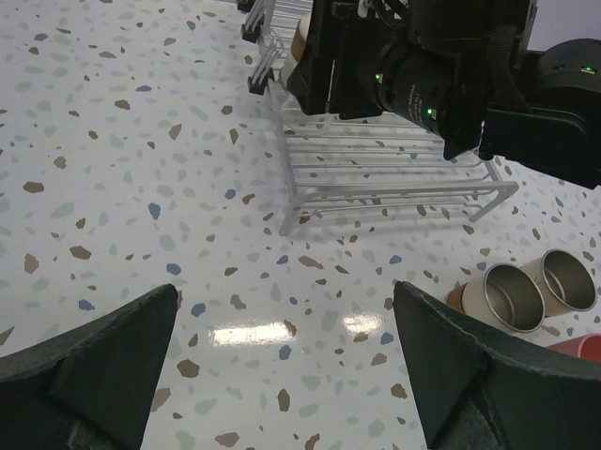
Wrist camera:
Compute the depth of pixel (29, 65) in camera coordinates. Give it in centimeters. 44.8
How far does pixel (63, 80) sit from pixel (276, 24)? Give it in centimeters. 34.0
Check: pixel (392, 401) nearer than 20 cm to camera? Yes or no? no
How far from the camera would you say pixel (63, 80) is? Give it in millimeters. 452
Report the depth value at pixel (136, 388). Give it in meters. 0.109
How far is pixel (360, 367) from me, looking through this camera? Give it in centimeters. 39.6
